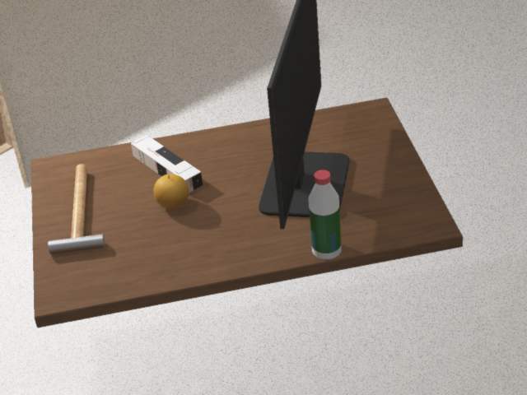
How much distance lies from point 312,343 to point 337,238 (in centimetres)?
78.4

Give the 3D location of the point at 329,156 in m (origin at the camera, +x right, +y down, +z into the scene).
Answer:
(0.145, -0.089, 2.295)

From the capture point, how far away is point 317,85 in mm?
2311

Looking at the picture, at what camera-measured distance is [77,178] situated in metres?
2.285

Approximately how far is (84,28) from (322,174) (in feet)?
8.255

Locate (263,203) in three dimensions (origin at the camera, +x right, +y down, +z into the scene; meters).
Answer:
(0.001, 0.013, 2.183)

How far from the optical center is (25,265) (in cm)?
309.4

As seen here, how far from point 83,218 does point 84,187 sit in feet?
0.346

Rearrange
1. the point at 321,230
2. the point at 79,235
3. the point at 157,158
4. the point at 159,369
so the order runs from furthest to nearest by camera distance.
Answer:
1. the point at 159,369
2. the point at 157,158
3. the point at 79,235
4. the point at 321,230

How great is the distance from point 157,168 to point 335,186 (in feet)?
1.305

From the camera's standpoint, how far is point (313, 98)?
226.2 cm

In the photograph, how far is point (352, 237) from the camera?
2.089m

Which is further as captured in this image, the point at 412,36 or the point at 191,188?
the point at 412,36

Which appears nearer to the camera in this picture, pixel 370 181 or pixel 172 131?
pixel 370 181

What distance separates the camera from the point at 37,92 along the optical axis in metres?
3.870

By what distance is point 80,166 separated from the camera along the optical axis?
2.317 meters

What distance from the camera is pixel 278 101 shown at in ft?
6.119
